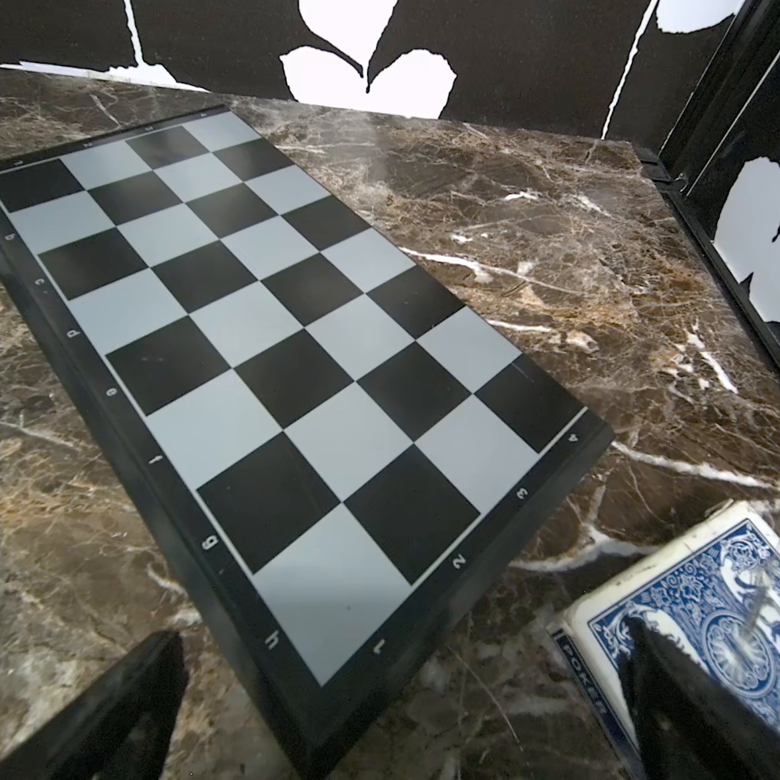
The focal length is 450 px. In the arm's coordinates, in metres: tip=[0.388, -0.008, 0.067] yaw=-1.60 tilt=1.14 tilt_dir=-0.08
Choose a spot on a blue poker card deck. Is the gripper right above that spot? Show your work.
Blue poker card deck: pixel (734, 625)
Going straight down, the gripper lands at: (391, 672)
Error right in the image ≈ 0.113 m
Error up in the image ≈ 0.016 m
Image right, in the arm's axes = (cos(yaw), sin(yaw)) = (cos(-1.60), sin(-1.60)) = (-0.029, -1.000)
Image up, in the arm's axes = (-sin(yaw), cos(yaw)) = (1.000, -0.029)
Move = error right × image right + error up × image up = 0.113 × (-0.029, -1.000) + 0.016 × (1.000, -0.029) = (0.013, -0.113) m
Goal = tip + move = (0.388, -0.008) + (0.013, -0.113) = (0.401, -0.121) m
Length of the move = √(0.013² + (-0.113)²) = 0.114 m
Lined up (within 0.02 m)? 0.114 ≥ 0.02, so no
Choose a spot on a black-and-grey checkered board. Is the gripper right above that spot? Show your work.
Black-and-grey checkered board: pixel (253, 344)
Going straight down, the gripper lands at: (391, 672)
Error right in the image ≈ -0.056 m
Error up in the image ≈ 0.100 m
Image right, in the arm's axes = (cos(yaw), sin(yaw)) = (cos(-1.60), sin(-1.60)) = (-0.029, -1.000)
Image up, in the arm's axes = (-sin(yaw), cos(yaw)) = (1.000, -0.029)
Move = error right × image right + error up × image up = -0.056 × (-0.029, -1.000) + 0.100 × (1.000, -0.029) = (0.102, 0.053) m
Goal = tip + move = (0.388, -0.008) + (0.102, 0.053) = (0.490, 0.045) m
Length of the move = √(0.102² + 0.053²) = 0.115 m
Lined up (within 0.02 m)? 0.115 ≥ 0.02, so no
